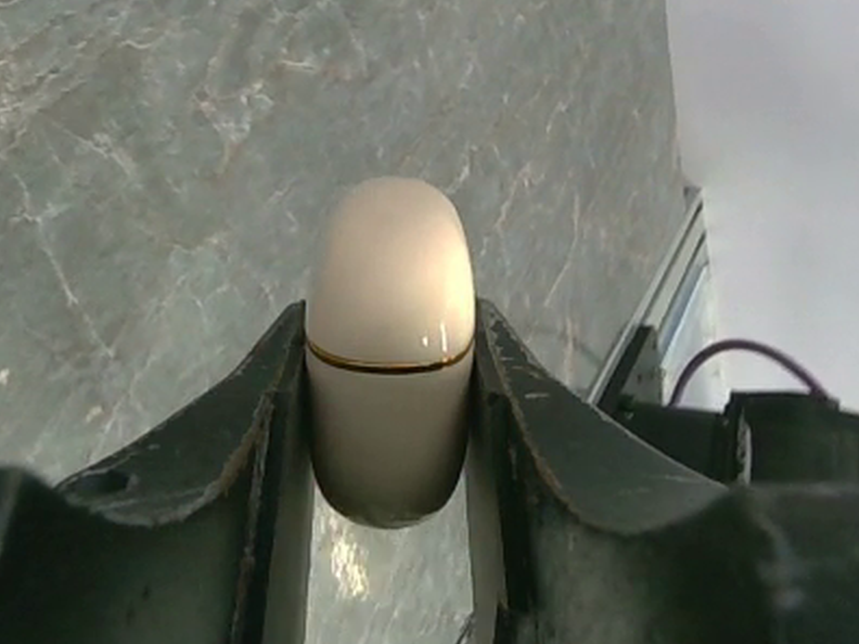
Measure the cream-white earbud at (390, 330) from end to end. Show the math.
Actual span ≈ 4.8 cm
Endpoints: (390, 178), (390, 525)
Span in pixels = 525 − 178 = 347 px
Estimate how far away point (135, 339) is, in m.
0.208
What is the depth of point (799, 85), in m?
0.664
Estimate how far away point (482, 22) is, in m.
0.374
